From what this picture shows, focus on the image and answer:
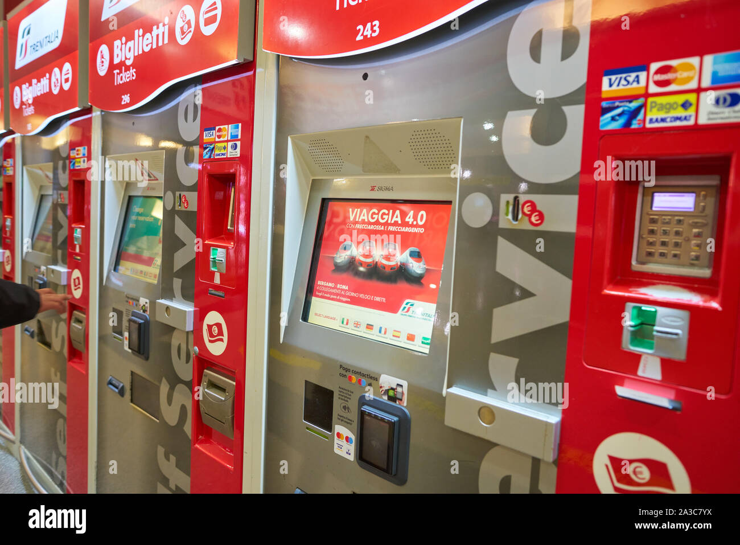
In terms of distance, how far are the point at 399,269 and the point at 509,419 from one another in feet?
1.99

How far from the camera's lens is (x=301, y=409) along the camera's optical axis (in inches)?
71.1

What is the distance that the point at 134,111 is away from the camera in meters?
2.58

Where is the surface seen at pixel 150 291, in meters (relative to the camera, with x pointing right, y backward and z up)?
(-1.17, -2.52, -0.10)

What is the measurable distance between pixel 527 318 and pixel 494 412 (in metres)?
0.27

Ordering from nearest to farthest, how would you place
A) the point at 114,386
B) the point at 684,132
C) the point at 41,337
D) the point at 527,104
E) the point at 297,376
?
1. the point at 684,132
2. the point at 527,104
3. the point at 297,376
4. the point at 114,386
5. the point at 41,337

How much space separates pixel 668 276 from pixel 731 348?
188 mm

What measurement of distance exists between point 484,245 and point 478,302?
0.52 ft

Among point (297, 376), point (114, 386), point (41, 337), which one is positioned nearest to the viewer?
point (297, 376)

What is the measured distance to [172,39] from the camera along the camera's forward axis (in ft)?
6.98

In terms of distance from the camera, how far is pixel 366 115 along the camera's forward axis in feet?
5.08

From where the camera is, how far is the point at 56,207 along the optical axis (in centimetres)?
345

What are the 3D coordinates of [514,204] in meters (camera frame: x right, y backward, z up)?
(0.37, -1.23, 0.18)

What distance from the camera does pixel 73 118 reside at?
10.5 ft

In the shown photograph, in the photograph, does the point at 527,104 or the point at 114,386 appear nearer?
the point at 527,104

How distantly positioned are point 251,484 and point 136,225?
67.7 inches

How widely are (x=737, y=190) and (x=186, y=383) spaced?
2.21m

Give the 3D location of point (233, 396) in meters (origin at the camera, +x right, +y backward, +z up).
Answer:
(-0.59, -2.03, -0.53)

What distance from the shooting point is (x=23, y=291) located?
85.0 inches

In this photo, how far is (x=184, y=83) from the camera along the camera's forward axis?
2.25 meters

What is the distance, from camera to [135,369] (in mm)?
2652

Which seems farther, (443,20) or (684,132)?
(443,20)

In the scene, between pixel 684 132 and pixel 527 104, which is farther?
pixel 527 104
